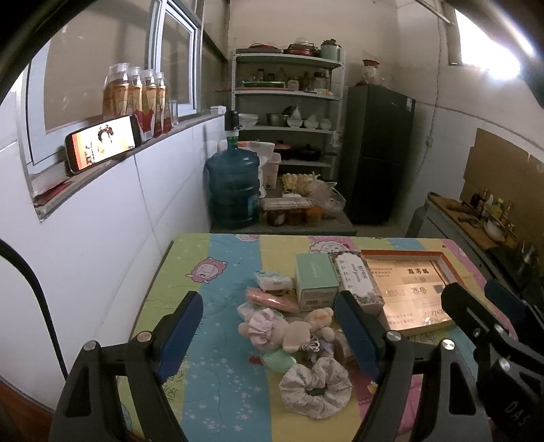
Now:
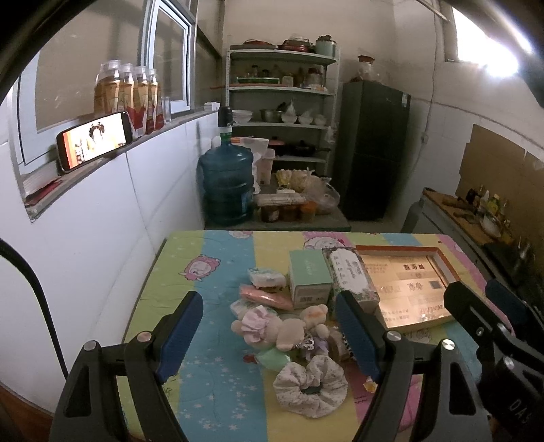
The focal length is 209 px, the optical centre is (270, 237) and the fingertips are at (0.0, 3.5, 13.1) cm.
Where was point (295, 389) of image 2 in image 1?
[300, 390]
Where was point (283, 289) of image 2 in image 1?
[290, 292]
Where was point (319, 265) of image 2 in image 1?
[324, 269]
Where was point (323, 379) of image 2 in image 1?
[328, 381]
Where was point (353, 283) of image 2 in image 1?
[359, 286]
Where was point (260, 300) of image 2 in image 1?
[266, 302]
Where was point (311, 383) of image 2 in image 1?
[316, 385]
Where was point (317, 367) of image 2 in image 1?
[323, 369]
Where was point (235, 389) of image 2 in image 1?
[240, 390]
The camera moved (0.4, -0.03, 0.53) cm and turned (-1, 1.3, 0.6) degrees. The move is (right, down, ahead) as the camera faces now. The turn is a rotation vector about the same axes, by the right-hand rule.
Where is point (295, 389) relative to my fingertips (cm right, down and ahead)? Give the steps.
In image 1: (300, 390)
Lens distortion: too large to triangulate
Depth ~ 21.7 cm
Right of the camera ~ 3.2 cm
Down from the camera ~ 19.6 cm
From the fingertips = (right, down, depth) - fingertips = (3.2, 19.6, 21.7) - (0.0, 3.5, 13.1) = (3.2, 16.1, 8.6) cm
Between the fingers? no
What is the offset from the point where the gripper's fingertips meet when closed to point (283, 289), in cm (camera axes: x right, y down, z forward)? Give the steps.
In image 1: (290, 292)
Lens distortion: small
With the camera's turn undone = (290, 292) rotated by (1, -1.3, -0.6) degrees = (286, 288)
Disparity in x = 286 - 283 = 3 px, too small to triangulate
Depth ~ 37.3 cm
Right of the camera ~ 2.5 cm
Down from the camera ~ 9.4 cm
From the fingertips = (right, down, depth) - fingertips = (2.5, 9.4, 37.3) - (0.0, 3.5, 13.1) = (2.5, 5.9, 24.2) cm
Between the fingers? no
